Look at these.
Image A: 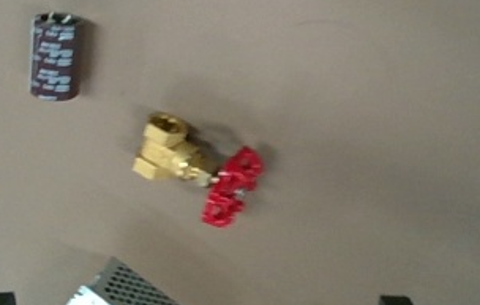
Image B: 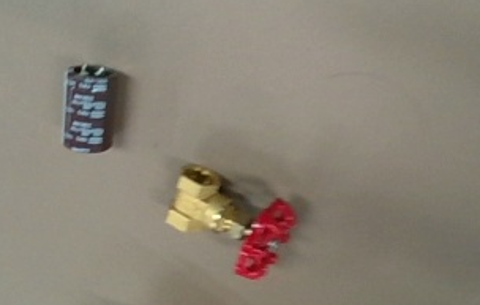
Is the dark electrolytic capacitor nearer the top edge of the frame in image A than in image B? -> yes
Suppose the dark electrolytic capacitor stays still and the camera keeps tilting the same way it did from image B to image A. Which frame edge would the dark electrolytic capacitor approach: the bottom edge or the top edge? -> the top edge
